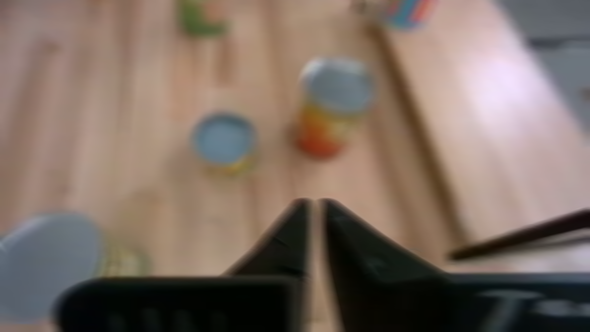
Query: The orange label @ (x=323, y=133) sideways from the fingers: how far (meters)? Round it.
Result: Right 0.02 meters
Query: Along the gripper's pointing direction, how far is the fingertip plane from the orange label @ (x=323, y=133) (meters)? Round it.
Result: Approximately 0.19 meters
